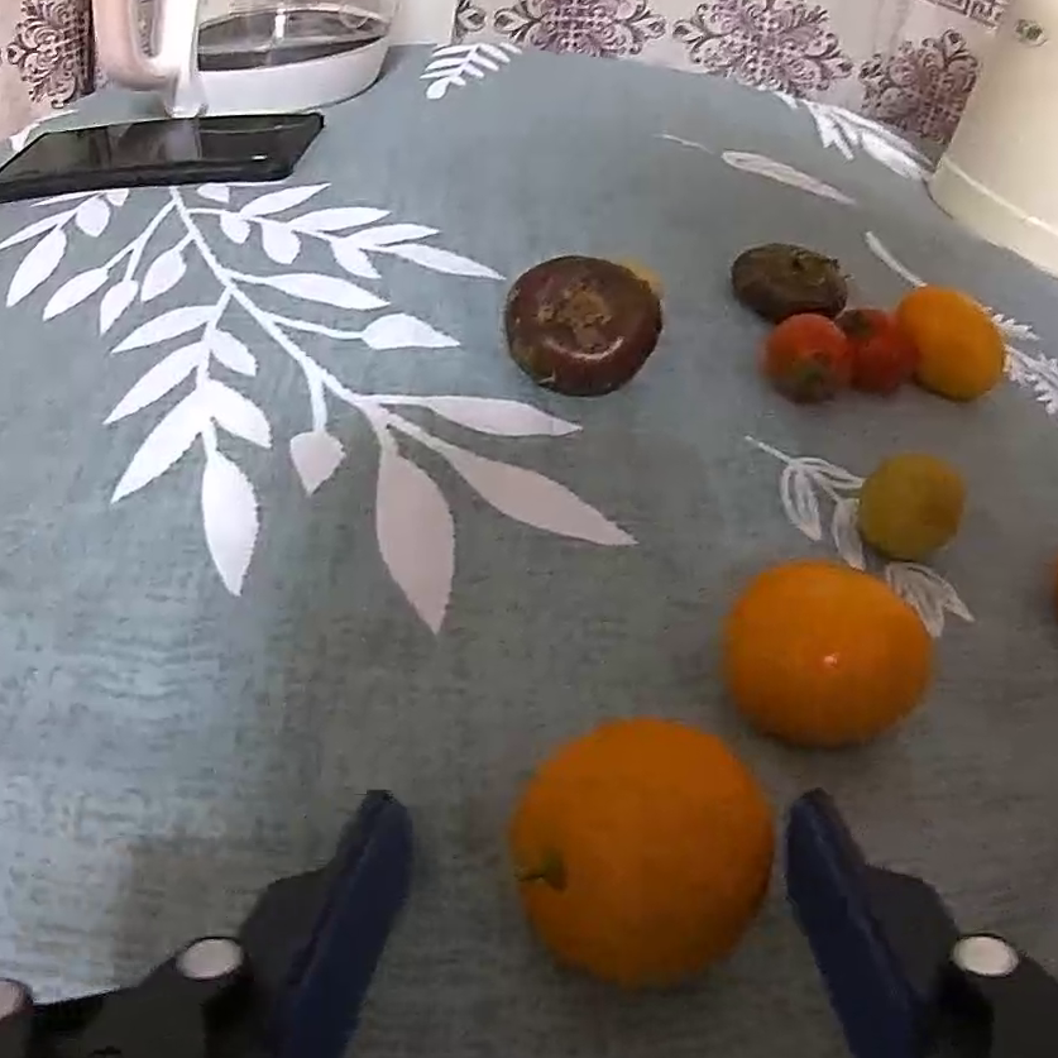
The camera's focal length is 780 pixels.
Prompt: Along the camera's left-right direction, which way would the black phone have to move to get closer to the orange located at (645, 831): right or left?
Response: right

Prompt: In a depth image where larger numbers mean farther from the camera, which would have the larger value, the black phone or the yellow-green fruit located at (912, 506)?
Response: the black phone

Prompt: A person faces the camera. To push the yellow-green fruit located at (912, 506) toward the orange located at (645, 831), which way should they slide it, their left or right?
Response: right

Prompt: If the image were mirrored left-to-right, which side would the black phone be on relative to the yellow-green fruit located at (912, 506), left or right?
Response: right

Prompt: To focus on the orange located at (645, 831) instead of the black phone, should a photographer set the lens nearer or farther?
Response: nearer

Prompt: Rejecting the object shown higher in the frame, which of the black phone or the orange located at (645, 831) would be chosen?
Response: the orange

